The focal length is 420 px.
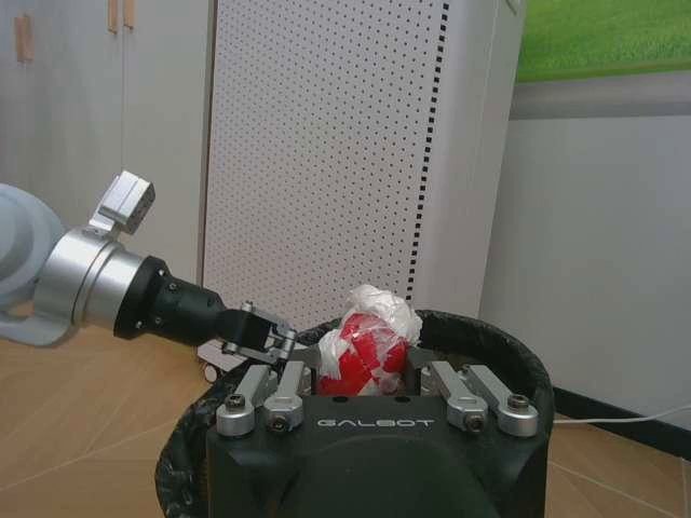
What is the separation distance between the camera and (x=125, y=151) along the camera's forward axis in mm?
1198

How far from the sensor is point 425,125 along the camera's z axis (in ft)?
1.985

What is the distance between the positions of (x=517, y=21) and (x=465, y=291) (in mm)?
493

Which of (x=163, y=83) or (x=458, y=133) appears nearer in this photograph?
(x=458, y=133)

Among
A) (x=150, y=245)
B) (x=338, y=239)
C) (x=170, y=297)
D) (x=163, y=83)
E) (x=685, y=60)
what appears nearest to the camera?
(x=170, y=297)

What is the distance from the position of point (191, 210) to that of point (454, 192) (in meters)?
0.653

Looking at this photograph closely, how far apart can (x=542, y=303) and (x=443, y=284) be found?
48.0 centimetres

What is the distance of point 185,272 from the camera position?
1066 millimetres

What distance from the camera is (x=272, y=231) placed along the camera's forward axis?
81.8 centimetres

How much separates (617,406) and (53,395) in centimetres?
122.2

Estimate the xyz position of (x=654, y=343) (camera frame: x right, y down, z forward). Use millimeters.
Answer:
(671, 172, 890)

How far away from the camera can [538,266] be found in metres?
1.022

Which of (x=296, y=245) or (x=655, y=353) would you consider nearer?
(x=296, y=245)

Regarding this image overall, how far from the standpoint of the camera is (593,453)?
856 mm

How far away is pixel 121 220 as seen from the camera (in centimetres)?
30.6

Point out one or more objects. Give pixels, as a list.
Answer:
- red-and-white scrap [366, 338]

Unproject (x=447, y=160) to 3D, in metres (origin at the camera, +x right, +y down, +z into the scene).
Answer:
(0.157, -0.150, 0.614)

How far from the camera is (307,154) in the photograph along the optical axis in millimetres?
747
